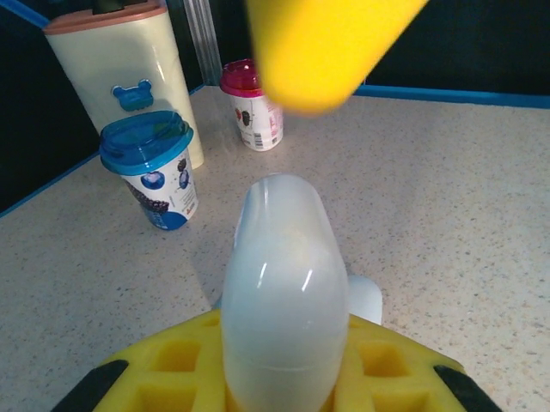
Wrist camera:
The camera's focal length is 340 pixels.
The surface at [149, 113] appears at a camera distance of thirty-six centimetres.
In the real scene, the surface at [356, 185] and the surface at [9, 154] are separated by forty-nine centimetres, point to point.
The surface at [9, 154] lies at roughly forty-seven centimetres from the camera.
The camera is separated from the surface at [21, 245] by thirty-nine centimetres.
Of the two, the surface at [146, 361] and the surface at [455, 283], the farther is the surface at [455, 283].
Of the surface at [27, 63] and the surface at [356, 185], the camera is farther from the surface at [27, 63].
